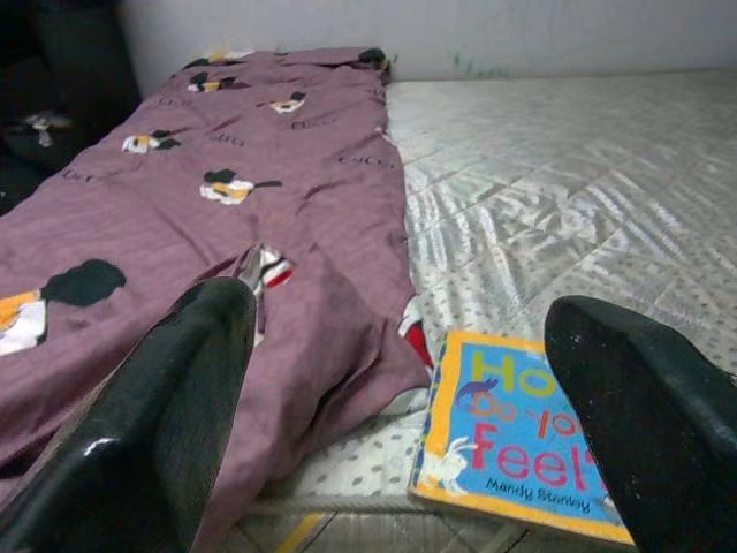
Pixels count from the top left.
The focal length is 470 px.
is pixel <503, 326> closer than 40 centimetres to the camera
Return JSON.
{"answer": false}
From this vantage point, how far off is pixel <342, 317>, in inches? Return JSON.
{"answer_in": 14.5}
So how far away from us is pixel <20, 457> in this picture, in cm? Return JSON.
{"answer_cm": 33.1}
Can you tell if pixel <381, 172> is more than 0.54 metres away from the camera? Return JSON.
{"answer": true}
